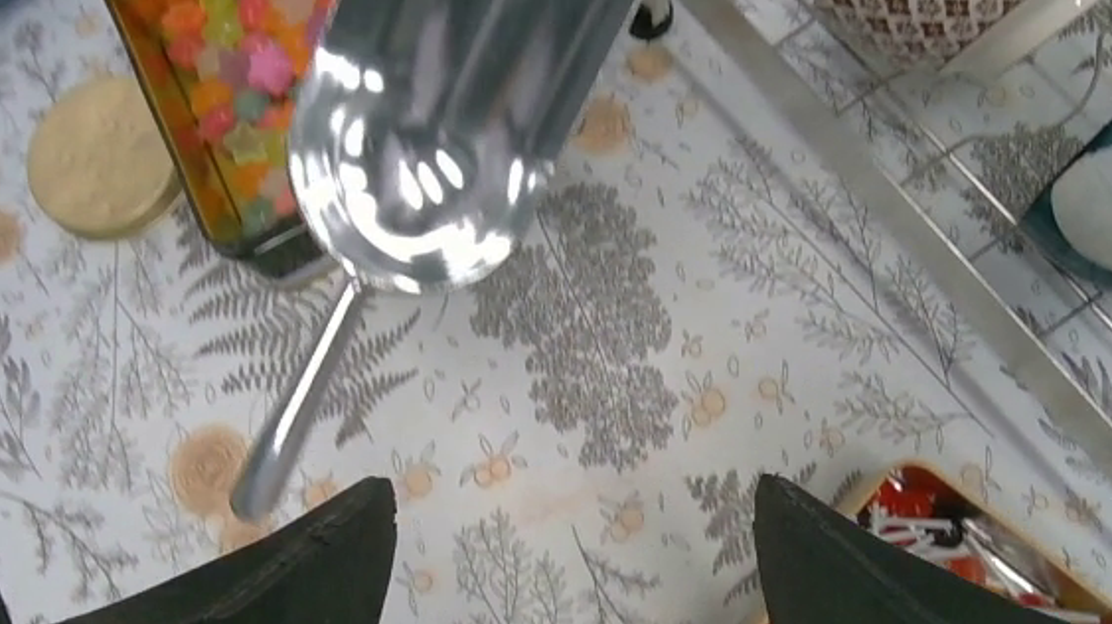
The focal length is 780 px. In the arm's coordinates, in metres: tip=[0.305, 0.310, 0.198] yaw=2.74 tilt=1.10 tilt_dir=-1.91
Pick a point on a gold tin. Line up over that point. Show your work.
Gold tin: pixel (1079, 595)
Where the gripper would land: (629, 539)
Gap right in the image: about 0.156 m
Gap up in the image: about -0.020 m
Image right, in the arm's axes = (cos(yaw), sin(yaw)) = (cos(2.74), sin(2.74)) = (-0.920, 0.391)
Image up, in the arm's axes = (-sin(yaw), cos(yaw)) = (-0.391, -0.920)
Move = gap right * image right + gap up * image up = 0.156 * (-0.920, 0.391) + (-0.020) * (-0.391, -0.920) = (-0.136, 0.079) m
New position = tip + move = (0.305, 0.310) + (-0.136, 0.079) = (0.169, 0.389) m
Length of the move = sqrt((-0.136)^2 + 0.079^2) = 0.157 m
Lined up already (within 0.02 m)? 0.157 >= 0.02, so no
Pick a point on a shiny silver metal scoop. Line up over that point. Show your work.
Shiny silver metal scoop: pixel (476, 22)
Where the gripper would land: (629, 539)
Gap right in the image: about -0.023 m
Gap up in the image: about 0.105 m
Image right, in the arm's axes = (cos(yaw), sin(yaw)) = (cos(2.74), sin(2.74)) = (-0.920, 0.391)
Image up, in the arm's axes = (-sin(yaw), cos(yaw)) = (-0.391, -0.920)
Move = gap right * image right + gap up * image up = -0.023 * (-0.920, 0.391) + 0.105 * (-0.391, -0.920) = (-0.020, -0.106) m
New position = tip + move = (0.305, 0.310) + (-0.020, -0.106) = (0.285, 0.204) m
Length of the move = sqrt((-0.020)^2 + (-0.106)^2) = 0.108 m
Lined up already (within 0.02 m)? 0.108 >= 0.02, so no
